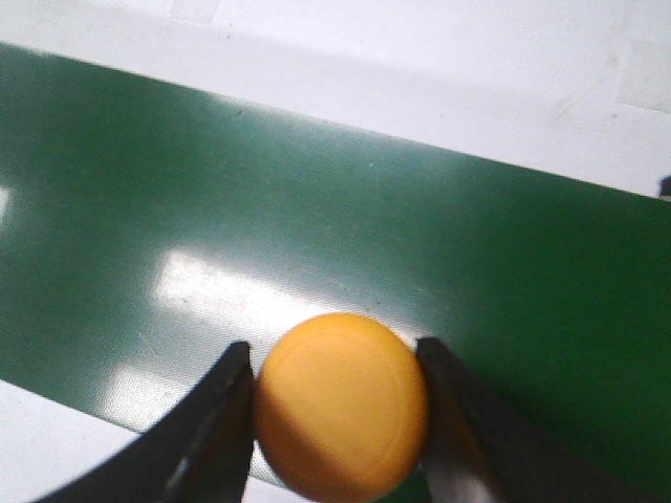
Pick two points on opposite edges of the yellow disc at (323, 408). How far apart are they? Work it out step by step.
Physical span: about 3.3 cm
Endpoints: (255, 408), (427, 408)
Apparent span = 427 - 255 = 172 px
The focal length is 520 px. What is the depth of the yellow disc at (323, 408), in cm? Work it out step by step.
Depth = focal length * physical span / apparent span = 520 * 3.3 / 172 = 10.0 cm
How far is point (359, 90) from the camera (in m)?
0.313
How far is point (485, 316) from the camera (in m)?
0.202
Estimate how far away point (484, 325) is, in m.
0.201
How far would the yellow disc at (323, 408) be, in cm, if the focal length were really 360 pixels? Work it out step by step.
Depth = focal length * physical span / apparent span = 360 * 3.3 / 172 = 6.9 cm
